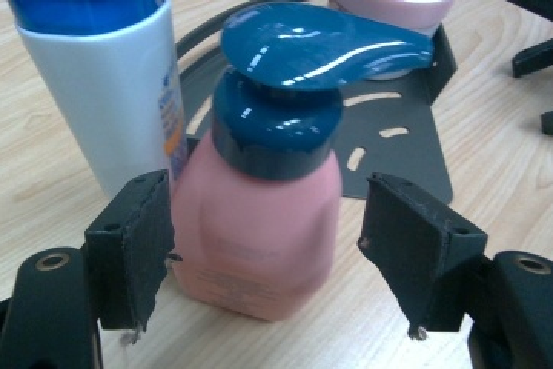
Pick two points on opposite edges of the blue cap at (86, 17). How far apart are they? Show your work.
Actual span ≈ 2.7 cm
Edge pixels: (16, 17), (146, 17)
Span in the image = 146 - 16 = 130 px
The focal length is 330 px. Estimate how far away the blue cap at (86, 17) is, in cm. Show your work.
Depth = focal length * actual span / span in the image = 330 * 2.7 / 130 = 6.9 cm
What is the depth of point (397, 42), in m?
0.07
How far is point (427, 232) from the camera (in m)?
0.07
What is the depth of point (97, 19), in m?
0.07
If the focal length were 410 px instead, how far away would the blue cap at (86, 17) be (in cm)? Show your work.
Depth = focal length * actual span / span in the image = 410 * 2.7 / 130 = 8.5 cm
